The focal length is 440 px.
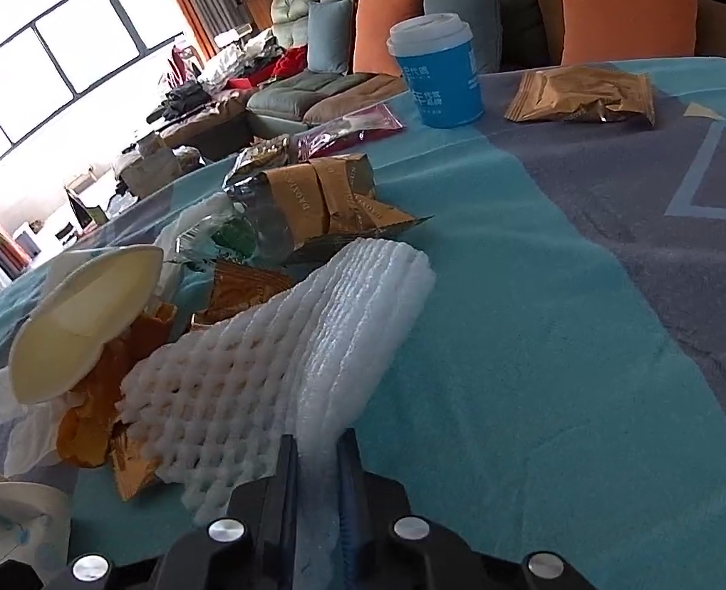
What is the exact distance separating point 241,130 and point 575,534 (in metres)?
2.634

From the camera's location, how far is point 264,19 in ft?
9.982

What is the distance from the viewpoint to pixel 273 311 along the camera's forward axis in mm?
146

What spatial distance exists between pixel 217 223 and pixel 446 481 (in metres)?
0.169

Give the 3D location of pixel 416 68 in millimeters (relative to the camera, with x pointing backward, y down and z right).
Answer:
(-273, -157, 40)

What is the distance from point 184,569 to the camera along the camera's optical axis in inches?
2.26

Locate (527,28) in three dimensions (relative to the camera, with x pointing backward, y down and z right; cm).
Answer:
(-119.0, -89.5, 56.7)

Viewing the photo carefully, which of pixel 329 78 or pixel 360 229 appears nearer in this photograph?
pixel 360 229

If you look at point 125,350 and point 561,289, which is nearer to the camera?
point 561,289

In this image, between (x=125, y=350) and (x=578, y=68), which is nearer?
(x=125, y=350)

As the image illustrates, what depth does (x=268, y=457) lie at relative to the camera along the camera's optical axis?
0.401ft

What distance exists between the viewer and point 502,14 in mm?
1192

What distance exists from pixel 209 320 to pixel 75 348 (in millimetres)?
63

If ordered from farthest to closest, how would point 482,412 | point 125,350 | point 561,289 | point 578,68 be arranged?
point 578,68 → point 125,350 → point 561,289 → point 482,412

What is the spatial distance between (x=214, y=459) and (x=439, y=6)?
161.8 cm

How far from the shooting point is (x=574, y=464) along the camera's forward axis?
0.111 meters

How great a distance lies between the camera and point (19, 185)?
3806mm

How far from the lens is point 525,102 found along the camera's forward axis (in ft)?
0.937

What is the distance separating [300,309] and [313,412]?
4.1 centimetres

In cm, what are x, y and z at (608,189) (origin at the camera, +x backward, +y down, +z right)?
(-19.5, -5.6, 12.6)

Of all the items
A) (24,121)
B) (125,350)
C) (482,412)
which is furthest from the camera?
(24,121)

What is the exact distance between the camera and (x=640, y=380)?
12.1cm

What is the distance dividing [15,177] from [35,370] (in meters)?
5.436
